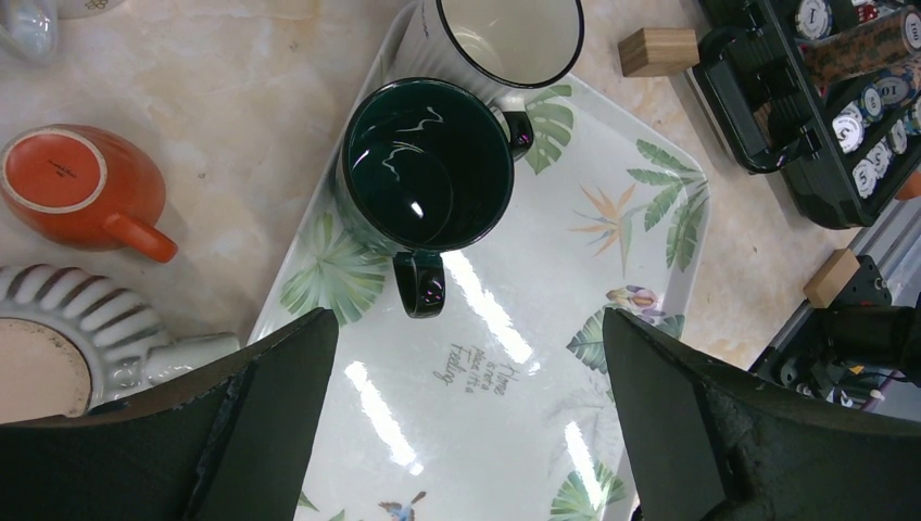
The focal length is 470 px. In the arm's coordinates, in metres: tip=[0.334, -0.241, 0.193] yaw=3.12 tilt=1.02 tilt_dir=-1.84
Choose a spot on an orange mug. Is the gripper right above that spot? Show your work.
Orange mug: pixel (81, 181)
Going straight down, the gripper lands at: (371, 315)
Error right in the picture ≈ -0.142 m
Error up in the picture ≈ 0.061 m
Picture right, in the arm's axes = (cos(yaw), sin(yaw)) = (cos(3.12), sin(3.12)) = (-1.000, 0.022)
Picture up, in the arm's axes = (-sin(yaw), cos(yaw)) = (-0.022, -1.000)
Move = error right × picture right + error up × picture up = -0.142 × (-1.000, 0.022) + 0.061 × (-0.022, -1.000) = (0.141, -0.064) m
New position = tip + move = (0.334, -0.241) + (0.141, -0.064) = (0.475, -0.305) m
Length of the move = √(0.141² + (-0.064)²) = 0.155 m
Lined up (within 0.02 m)? 0.155 ≥ 0.02, so no
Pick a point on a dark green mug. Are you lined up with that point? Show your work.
Dark green mug: pixel (427, 165)
Going straight down, the gripper lands at: (371, 315)
Error right in the picture ≈ 0.031 m
Error up in the picture ≈ 0.100 m
Picture right, in the arm's axes = (cos(yaw), sin(yaw)) = (cos(3.12), sin(3.12)) = (-1.000, 0.022)
Picture up, in the arm's axes = (-sin(yaw), cos(yaw)) = (-0.022, -1.000)
Move = error right × picture right + error up × picture up = 0.031 × (-1.000, 0.022) + 0.100 × (-0.022, -1.000) = (-0.033, -0.099) m
New position = tip + move = (0.334, -0.241) + (-0.033, -0.099) = (0.301, -0.340) m
Length of the move = √((-0.033)² + (-0.099)²) = 0.104 m
Lined up (within 0.02 m)? 0.104 ≥ 0.02, so no
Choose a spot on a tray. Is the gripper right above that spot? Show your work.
Tray: pixel (468, 433)
Going straight down, the gripper lands at: (371, 315)
Error right in the picture ≈ 0.070 m
Error up in the picture ≈ -0.082 m
Picture right, in the arm's axes = (cos(yaw), sin(yaw)) = (cos(3.12), sin(3.12)) = (-1.000, 0.022)
Picture up, in the arm's axes = (-sin(yaw), cos(yaw)) = (-0.022, -1.000)
Move = error right × picture right + error up × picture up = 0.070 × (-1.000, 0.022) + (-0.082) × (-0.022, -1.000) = (-0.068, 0.084) m
New position = tip + move = (0.334, -0.241) + (-0.068, 0.084) = (0.266, -0.157) m
Length of the move = √((-0.068)² + 0.084²) = 0.108 m
Lined up (within 0.02 m)? 0.108 ≥ 0.02, so no
